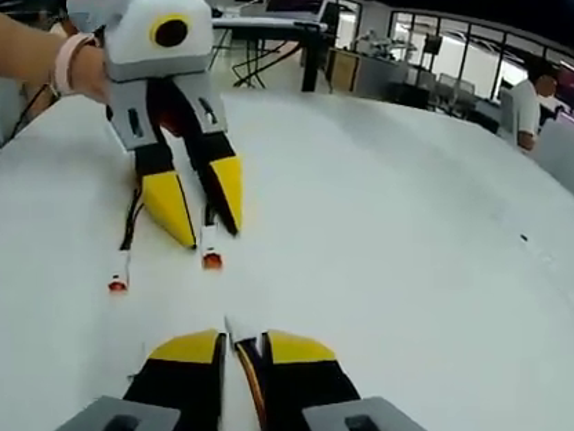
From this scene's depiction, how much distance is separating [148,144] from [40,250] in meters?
0.102

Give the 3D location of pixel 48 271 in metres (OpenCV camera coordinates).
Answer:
(-0.135, 0.035, 0.125)

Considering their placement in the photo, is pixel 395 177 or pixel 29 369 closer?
pixel 29 369

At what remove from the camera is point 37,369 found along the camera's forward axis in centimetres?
8.1

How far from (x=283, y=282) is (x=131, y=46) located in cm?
17.6

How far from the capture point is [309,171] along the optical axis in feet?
0.912

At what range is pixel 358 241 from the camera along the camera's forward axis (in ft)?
0.669

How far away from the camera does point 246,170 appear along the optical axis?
0.260 m

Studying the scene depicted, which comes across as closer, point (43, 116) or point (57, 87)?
point (57, 87)

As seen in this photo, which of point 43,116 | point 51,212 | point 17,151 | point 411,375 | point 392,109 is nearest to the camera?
point 411,375

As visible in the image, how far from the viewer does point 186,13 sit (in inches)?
5.77

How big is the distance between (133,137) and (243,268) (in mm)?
113

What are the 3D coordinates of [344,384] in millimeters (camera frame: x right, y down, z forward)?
(19, 50, 76)

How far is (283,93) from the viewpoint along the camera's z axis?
55.7cm

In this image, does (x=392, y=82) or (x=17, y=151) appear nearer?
(x=17, y=151)

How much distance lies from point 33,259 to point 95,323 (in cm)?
7.0

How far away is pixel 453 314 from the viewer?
0.522 ft

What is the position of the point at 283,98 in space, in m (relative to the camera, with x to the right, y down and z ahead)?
(-0.001, -0.217, 0.517)

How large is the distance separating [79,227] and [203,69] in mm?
150

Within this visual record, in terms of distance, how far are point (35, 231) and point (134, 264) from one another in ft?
0.284

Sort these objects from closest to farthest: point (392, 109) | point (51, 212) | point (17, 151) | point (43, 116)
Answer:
point (51, 212)
point (17, 151)
point (43, 116)
point (392, 109)

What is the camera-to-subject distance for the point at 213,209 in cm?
19.7

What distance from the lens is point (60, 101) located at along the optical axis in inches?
15.25
